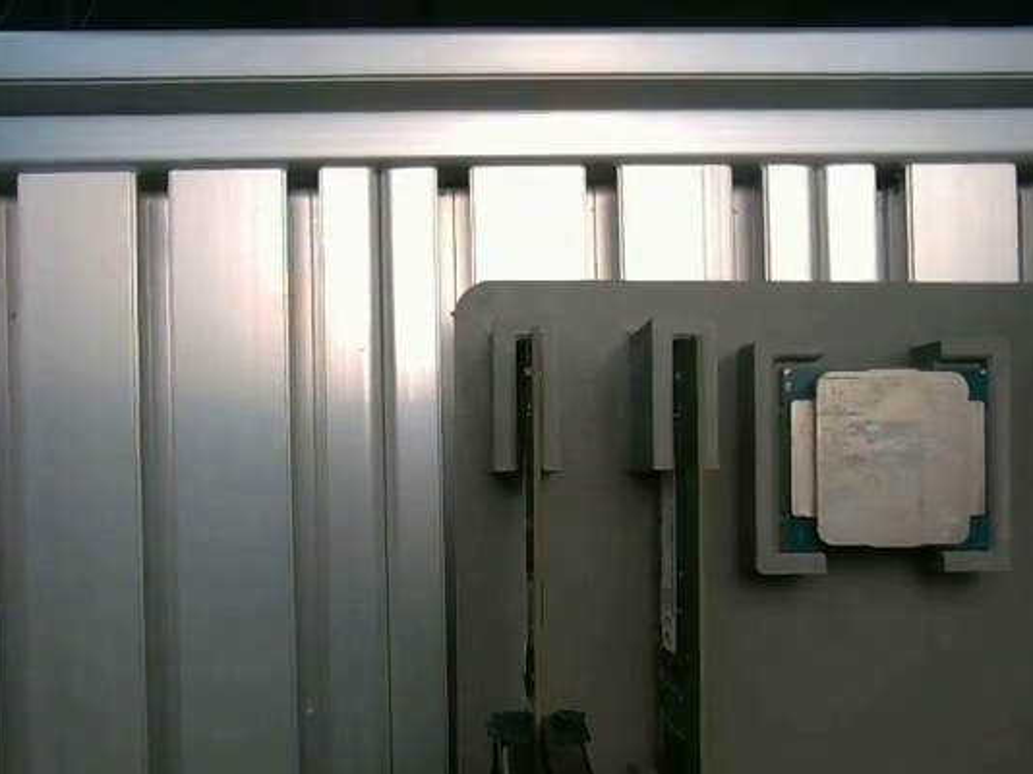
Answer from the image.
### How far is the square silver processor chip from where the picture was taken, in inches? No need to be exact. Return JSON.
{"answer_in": 7}

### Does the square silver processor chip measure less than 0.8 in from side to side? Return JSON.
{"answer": false}

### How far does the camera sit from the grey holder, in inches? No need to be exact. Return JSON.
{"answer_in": 8}

